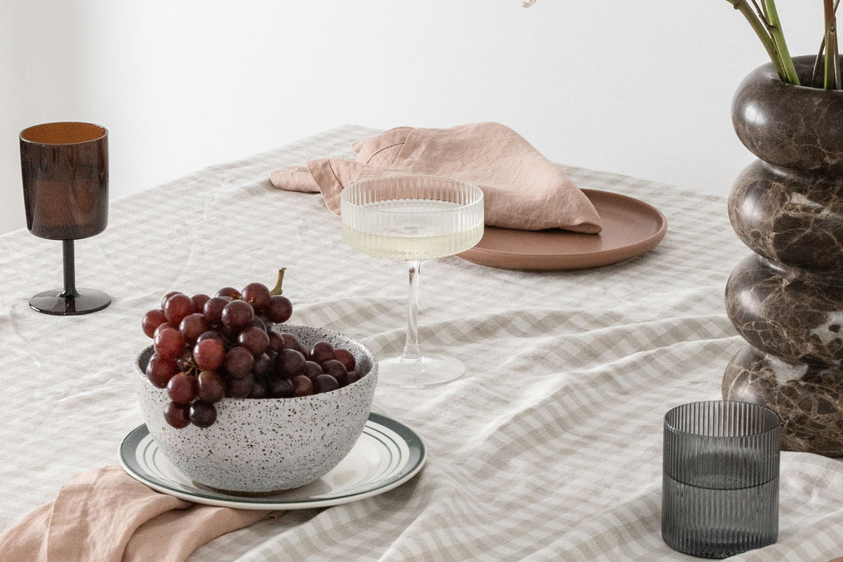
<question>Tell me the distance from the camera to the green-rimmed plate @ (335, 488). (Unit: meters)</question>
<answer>1.50m</answer>
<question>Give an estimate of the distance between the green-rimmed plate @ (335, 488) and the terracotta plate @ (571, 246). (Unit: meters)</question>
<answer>0.61m</answer>
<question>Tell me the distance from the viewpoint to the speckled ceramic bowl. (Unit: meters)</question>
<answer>1.43m</answer>
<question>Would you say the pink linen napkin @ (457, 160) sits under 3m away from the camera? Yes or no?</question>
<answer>Yes</answer>
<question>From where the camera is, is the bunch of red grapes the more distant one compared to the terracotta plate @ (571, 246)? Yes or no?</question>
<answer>No</answer>
